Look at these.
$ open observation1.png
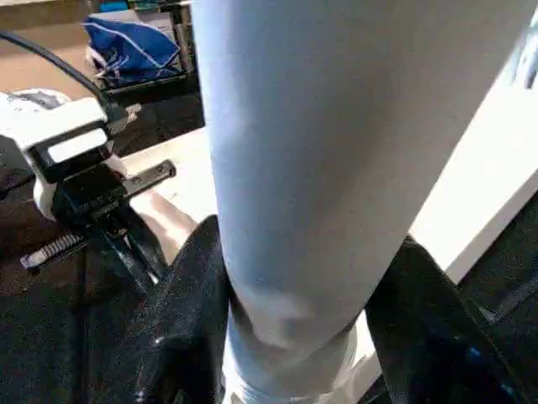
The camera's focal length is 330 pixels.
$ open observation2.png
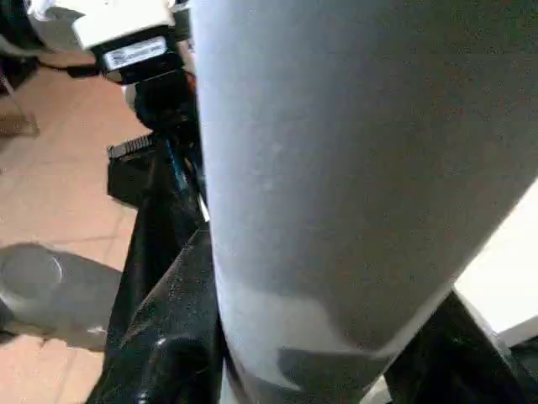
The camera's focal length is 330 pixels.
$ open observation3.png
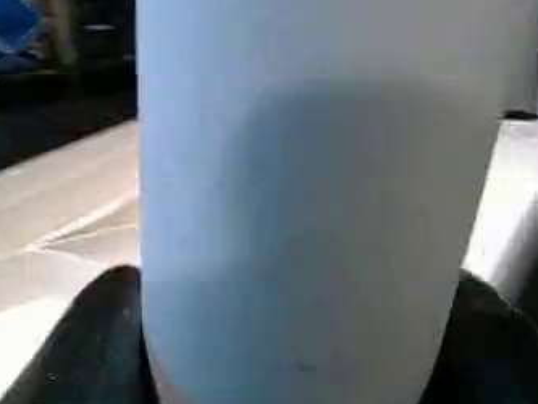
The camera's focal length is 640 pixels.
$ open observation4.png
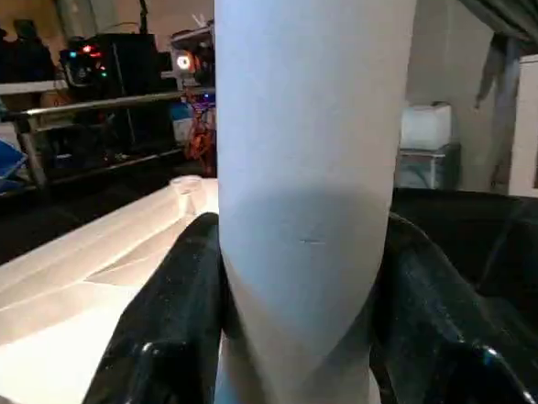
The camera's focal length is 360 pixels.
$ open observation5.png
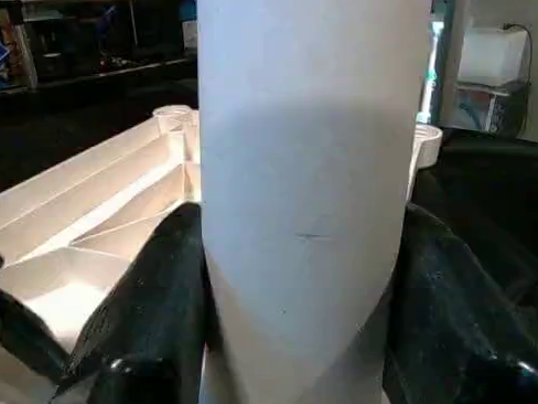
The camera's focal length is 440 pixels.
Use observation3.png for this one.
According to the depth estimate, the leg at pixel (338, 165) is 2.2 inches from the camera.
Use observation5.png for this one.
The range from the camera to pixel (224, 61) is 2.9 inches.
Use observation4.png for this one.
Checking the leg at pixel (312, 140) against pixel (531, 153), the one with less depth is the leg at pixel (312, 140).
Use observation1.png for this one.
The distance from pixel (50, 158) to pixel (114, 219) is 2.7 inches.
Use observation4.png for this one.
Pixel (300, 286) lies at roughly 3.2 inches from the camera.
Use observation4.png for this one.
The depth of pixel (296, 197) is 2.9 inches.
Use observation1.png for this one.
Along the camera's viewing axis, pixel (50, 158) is 9.6 inches out.
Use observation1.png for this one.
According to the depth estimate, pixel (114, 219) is 11.3 inches from the camera.
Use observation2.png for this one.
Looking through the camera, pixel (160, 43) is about 9.7 inches away.
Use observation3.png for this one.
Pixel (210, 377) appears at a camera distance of 2.7 inches.
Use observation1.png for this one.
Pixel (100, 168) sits 11.3 inches from the camera.
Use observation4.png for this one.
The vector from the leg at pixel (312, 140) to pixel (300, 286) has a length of 1.3 inches.
